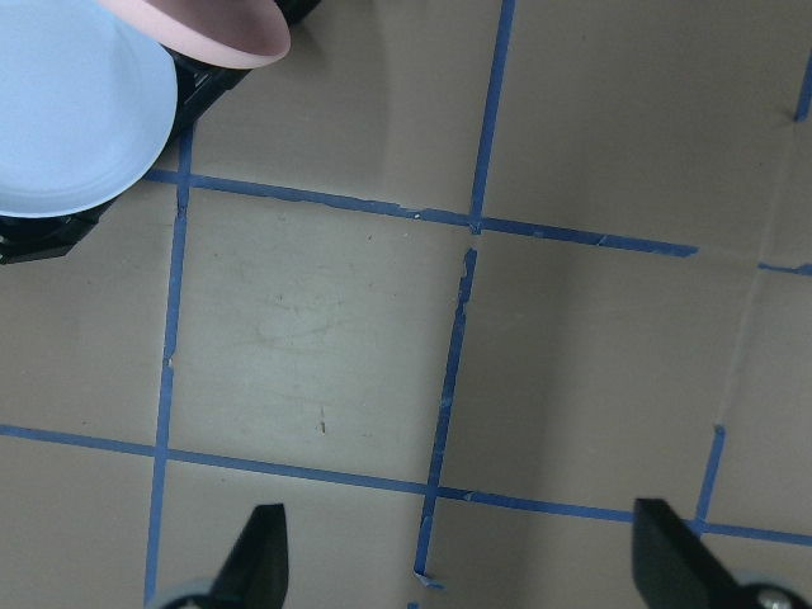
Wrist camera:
remaining stroke from fingertips to the plate located at x=89, y=88 = 30.1 cm
gripper-frame in-plane gripper move to the plate located at x=89, y=88 = left by 25.4 cm, up by 19.1 cm
